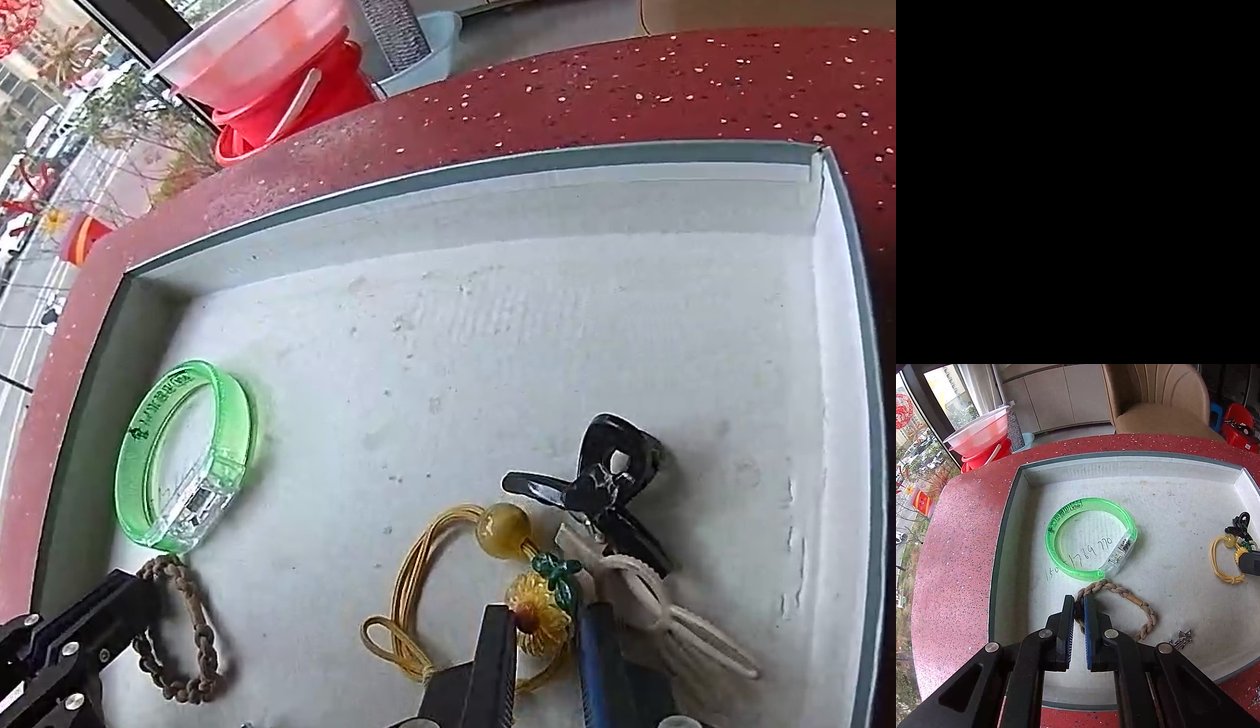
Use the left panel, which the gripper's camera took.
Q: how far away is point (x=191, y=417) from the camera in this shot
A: Somewhere near 223mm.
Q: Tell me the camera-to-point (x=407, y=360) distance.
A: Close to 178mm.
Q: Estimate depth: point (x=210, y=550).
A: Close to 185mm.
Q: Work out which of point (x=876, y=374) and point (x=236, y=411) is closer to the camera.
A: Point (x=876, y=374) is nearer.
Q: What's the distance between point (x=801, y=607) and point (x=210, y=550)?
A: About 187mm, straight-line.
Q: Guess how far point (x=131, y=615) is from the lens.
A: Estimated at 169mm.
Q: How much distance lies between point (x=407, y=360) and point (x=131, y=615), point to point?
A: 135mm
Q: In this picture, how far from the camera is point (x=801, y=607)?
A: It's roughly 98mm from the lens.
